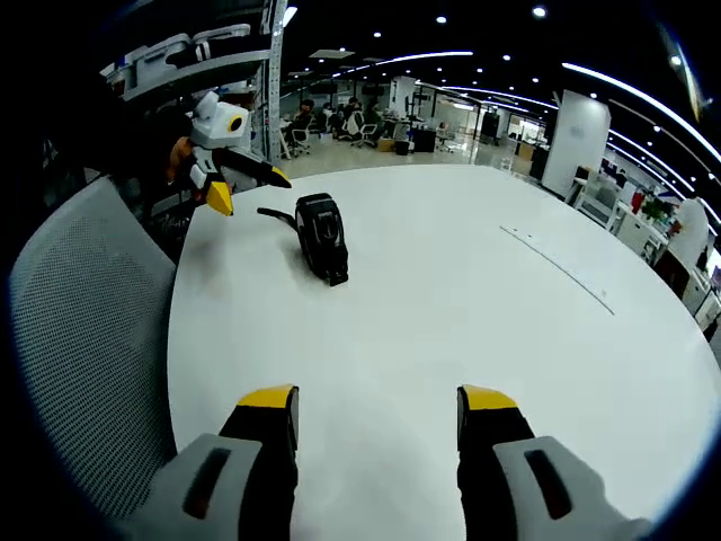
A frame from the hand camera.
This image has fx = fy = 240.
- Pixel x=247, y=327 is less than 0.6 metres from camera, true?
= Yes.
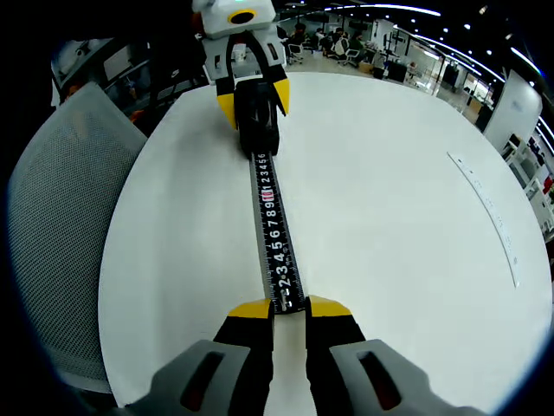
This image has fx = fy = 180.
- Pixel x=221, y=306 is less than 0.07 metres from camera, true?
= No.
